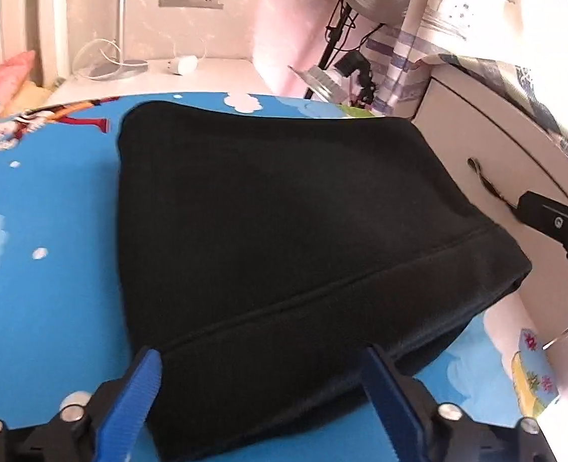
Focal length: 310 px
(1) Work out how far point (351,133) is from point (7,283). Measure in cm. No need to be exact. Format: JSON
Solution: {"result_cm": 34}
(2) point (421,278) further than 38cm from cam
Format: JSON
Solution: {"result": false}
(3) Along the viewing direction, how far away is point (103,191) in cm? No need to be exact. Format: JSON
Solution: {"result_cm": 27}
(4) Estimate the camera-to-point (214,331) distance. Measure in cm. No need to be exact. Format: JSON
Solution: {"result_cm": 14}
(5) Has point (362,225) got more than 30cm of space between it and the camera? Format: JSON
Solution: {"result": false}
